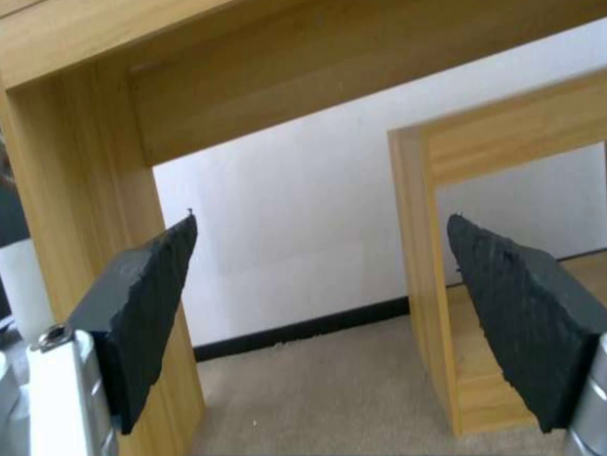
What's the camera depth reading for the point at [374, 201]? No need to be exact. Spell it out.
one hundred ten centimetres

In terms of depth, which comes first from the camera: the point at [269, 333] or the point at [422, 263]?
the point at [422, 263]

Check which of the point at [321, 277] and the point at [479, 367] is farther from the camera.
the point at [321, 277]

Report the depth value at the point at [222, 291]. No need to be exact. Spell it out.
one hundred twenty-one centimetres

How far away does the point at [349, 391] sit from the point where this was shot? No need to be exact. Spell it out.
ninety centimetres

